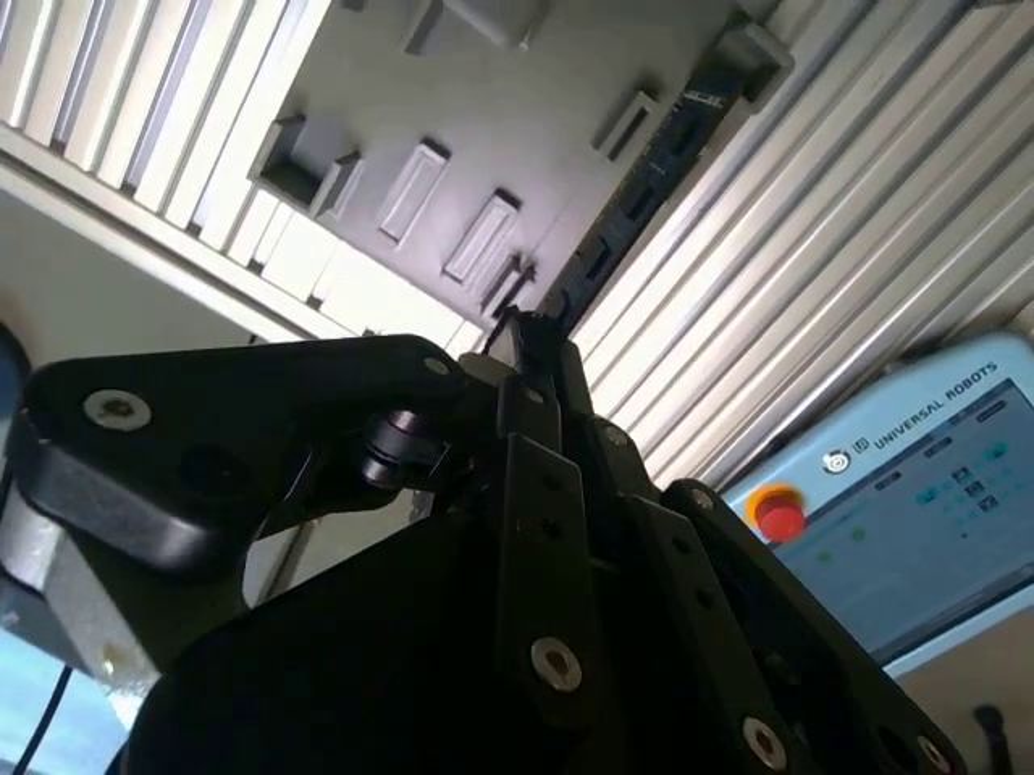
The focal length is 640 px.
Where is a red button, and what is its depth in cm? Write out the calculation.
Position in the image: (781, 515)
Edge pixels: (772, 496), (788, 541)
Size in pixels = √((788 − 772)² + (541 − 496)²) = 48 px
Actual size ≈ 3.1 cm
Distance = focal length × actual size ÷ size in pixels = 640 × 3.1 ÷ 48 = 41.3 cm
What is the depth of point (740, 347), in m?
0.40
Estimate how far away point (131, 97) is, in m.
0.34
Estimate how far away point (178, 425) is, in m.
0.07
